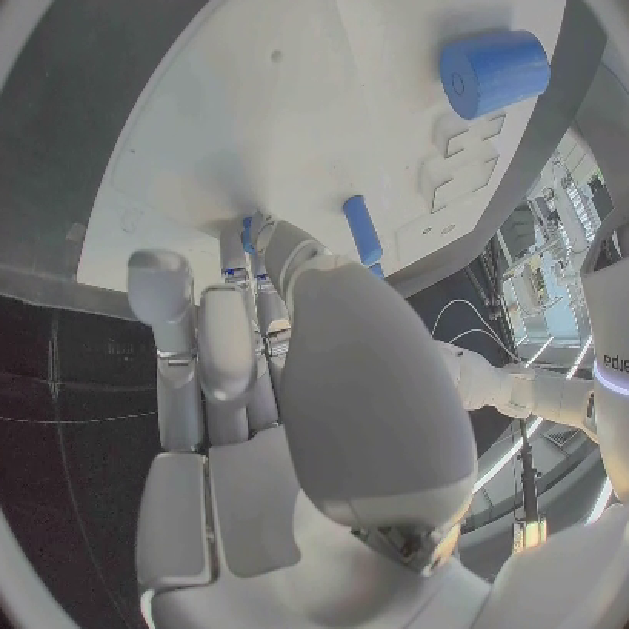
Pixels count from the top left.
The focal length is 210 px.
I want the one farther from the camera, the board seen at (309, 68) or point (260, 191).
point (260, 191)
So how far away from us is point (474, 186) in this picture? [inches]
5.8 inches
Is point (322, 145) or point (171, 153) the nearer one?
point (171, 153)
Compute the depth of point (249, 71) in camera coordinates. [inches]
2.4 inches
how far is the board seen at (309, 68) from point (405, 146) in real life
[inches]
3.4 inches
